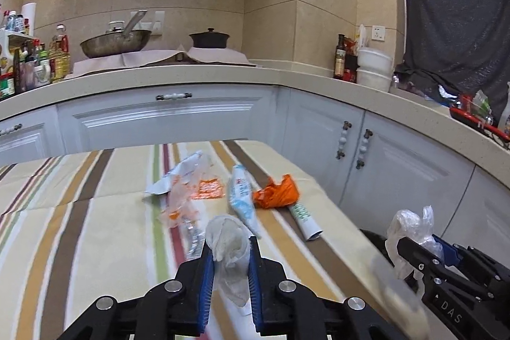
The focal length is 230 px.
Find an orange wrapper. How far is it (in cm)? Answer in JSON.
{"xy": [284, 194], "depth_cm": 28.6}
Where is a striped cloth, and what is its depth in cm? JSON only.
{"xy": [53, 235], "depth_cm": 21.8}
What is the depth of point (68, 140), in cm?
58.1
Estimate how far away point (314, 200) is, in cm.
31.9
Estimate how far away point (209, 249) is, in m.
0.116
